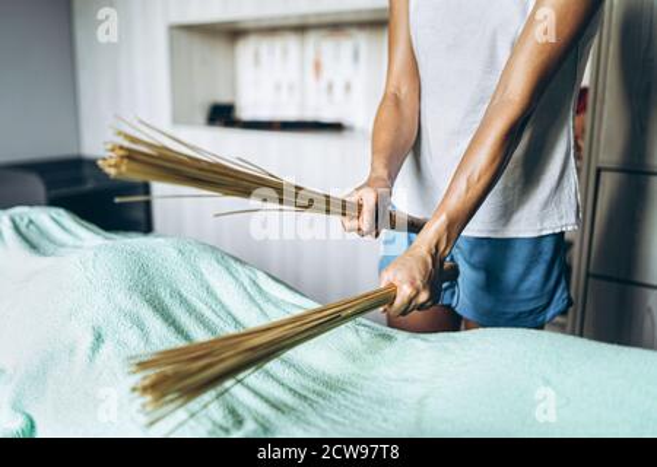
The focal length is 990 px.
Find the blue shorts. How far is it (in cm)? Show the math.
Pixel: (501, 278)
Edge pixels: (381, 256), (568, 291)
Apparent span = √((568 - 381)² + (291 - 256)²) = 190 px
True span ≈ 36.0 cm
Distance from the camera = focal length · true span / apparent span = 990 · 36.0 / 190 = 187.6 cm
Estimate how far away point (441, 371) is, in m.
1.555
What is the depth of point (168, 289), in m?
1.753
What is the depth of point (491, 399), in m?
1.460
